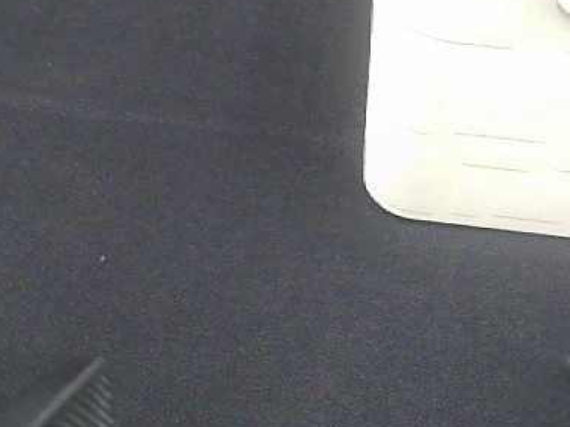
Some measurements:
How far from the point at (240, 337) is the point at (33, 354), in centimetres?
10.3
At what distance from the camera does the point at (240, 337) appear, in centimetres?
39.3
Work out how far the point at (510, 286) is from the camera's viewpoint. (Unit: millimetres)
414
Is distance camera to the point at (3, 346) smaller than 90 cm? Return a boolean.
true
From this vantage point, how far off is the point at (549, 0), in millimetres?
299
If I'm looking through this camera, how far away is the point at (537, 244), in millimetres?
433
